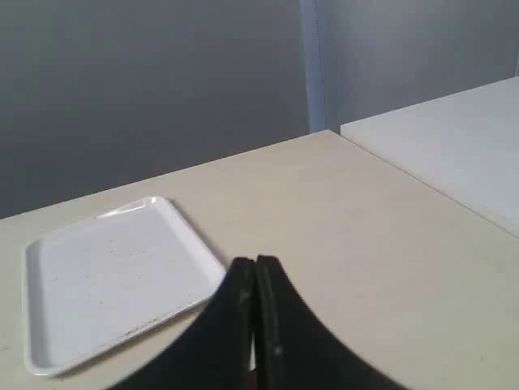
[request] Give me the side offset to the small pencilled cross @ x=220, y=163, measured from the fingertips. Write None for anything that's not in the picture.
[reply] None
[request] How far across, left or right, is the white rectangular tray @ x=113, y=276 from the jaws? Write None for anything that's not in the picture.
[reply] Left 160 millimetres
